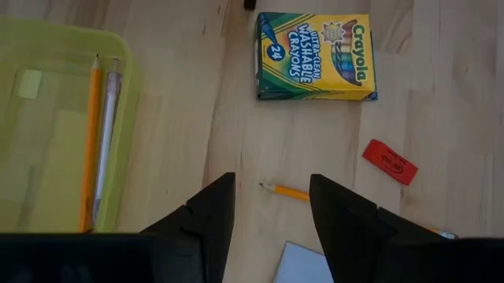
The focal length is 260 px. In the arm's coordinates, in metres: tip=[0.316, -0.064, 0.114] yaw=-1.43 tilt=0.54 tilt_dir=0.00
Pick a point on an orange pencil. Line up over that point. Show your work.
Orange pencil: pixel (285, 191)
Spot straight below the gripper: (255, 190)
Offset right in the picture ≈ 0.026 m
Offset up in the picture ≈ -0.001 m
Picture right, in the arm's axes = (cos(yaw), sin(yaw)) = (cos(-1.43), sin(-1.43)) = (0.140, -0.990)
Picture up, in the arm's axes = (-sin(yaw), cos(yaw)) = (0.990, 0.140)
Move = offset right × picture right + offset up × picture up = 0.026 × (0.140, -0.990) + (-0.001) × (0.990, 0.140) = (0.003, -0.026) m
Target = tip + move = (0.316, -0.064) + (0.003, -0.026) = (0.319, -0.090) m
Distance to move = √(0.003² + (-0.026)²) = 0.026 m
Lined up before the move (within 0.02 m)? 0.026 ≥ 0.02, so no
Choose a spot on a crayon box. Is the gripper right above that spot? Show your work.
Crayon box: pixel (316, 57)
Spot straight below the gripper: (255, 190)
Offset right in the picture ≈ 0.051 m
Offset up in the picture ≈ 0.114 m
Picture right, in the arm's axes = (cos(yaw), sin(yaw)) = (cos(-1.43), sin(-1.43)) = (0.140, -0.990)
Picture up, in the arm's axes = (-sin(yaw), cos(yaw)) = (0.990, 0.140)
Move = offset right × picture right + offset up × picture up = 0.051 × (0.140, -0.990) + 0.114 × (0.990, 0.140) = (0.120, -0.035) m
Target = tip + move = (0.316, -0.064) + (0.120, -0.035) = (0.436, -0.099) m
Distance to move = √(0.120² + (-0.035)²) = 0.125 m
Lined up (within 0.02 m)? 0.125 ≥ 0.02, so no
